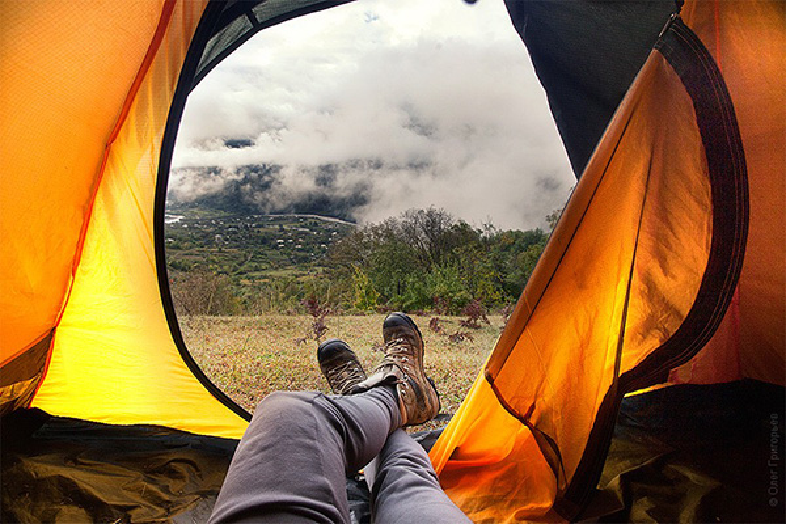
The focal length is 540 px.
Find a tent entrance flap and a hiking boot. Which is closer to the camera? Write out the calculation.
Tent entrance flap: pixel (621, 274), depth ~ 91.4 cm
Hiking boot: pixel (405, 371), depth ~ 133.7 cm
Depths: 91.4 < 133.7
Closer to the camera: tent entrance flap
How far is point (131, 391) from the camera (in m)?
1.24
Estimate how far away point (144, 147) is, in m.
1.16
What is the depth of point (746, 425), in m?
1.00
